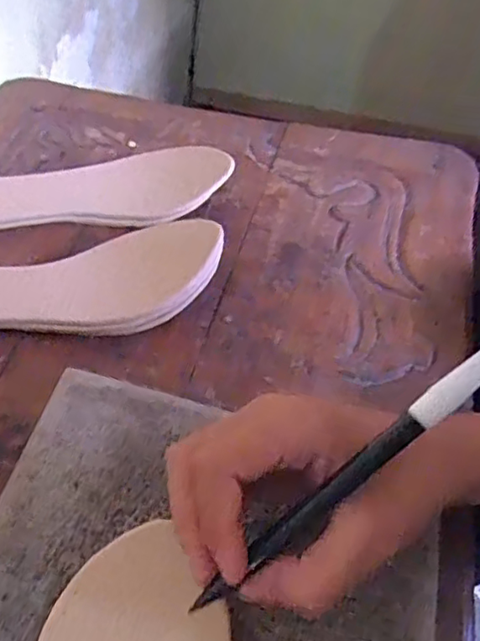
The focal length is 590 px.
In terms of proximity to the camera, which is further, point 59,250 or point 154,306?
point 59,250

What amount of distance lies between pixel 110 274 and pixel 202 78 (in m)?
1.095

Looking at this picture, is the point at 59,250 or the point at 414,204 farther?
the point at 414,204

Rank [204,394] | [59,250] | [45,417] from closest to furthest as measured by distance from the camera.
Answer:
[45,417]
[204,394]
[59,250]

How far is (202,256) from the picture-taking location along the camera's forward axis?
15.83 inches

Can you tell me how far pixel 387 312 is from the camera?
43.1 cm

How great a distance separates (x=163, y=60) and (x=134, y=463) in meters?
1.004

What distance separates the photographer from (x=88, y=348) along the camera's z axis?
1.245ft

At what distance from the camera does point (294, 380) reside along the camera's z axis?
0.384 m

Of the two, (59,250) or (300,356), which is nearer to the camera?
(300,356)

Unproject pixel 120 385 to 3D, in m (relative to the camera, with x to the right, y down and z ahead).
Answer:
(-0.071, 0.039, 0.342)

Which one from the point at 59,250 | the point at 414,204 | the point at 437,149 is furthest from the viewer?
the point at 437,149

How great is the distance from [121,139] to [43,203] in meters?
0.120

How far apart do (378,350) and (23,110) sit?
39.3 cm

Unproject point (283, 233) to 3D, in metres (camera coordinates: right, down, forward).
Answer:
(0.032, -0.066, 0.475)

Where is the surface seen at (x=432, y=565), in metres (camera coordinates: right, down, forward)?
(0.092, 0.118, 0.284)

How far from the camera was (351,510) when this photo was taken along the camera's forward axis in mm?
222

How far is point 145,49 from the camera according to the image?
104.1cm

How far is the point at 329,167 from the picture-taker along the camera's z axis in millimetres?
547

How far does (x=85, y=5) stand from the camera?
0.764 meters

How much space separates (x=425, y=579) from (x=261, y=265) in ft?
0.806

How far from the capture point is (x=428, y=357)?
1.335ft

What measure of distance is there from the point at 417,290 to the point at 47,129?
0.352 metres
